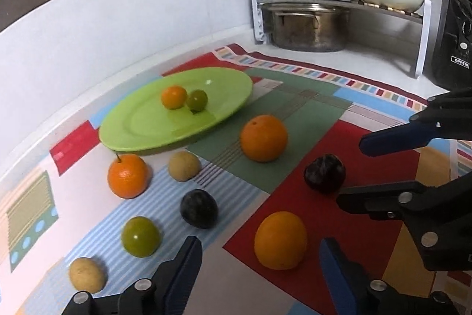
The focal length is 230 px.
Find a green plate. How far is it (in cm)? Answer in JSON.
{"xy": [139, 124], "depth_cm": 26.6}
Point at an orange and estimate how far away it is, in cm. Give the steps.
Position in the image: (263, 136)
Edge pixels: (240, 144), (287, 132)
Size in pixels = √((287 − 240)² + (144 − 132)²) = 49 px
Real size ≈ 4.0 cm
Distance from the camera = focal length × real size / size in pixels = 230 × 4.0 / 49 = 18.8 cm
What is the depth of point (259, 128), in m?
0.182
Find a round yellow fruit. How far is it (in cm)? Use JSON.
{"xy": [183, 166], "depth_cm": 18.0}
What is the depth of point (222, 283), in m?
0.129
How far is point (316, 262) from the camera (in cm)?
13.4
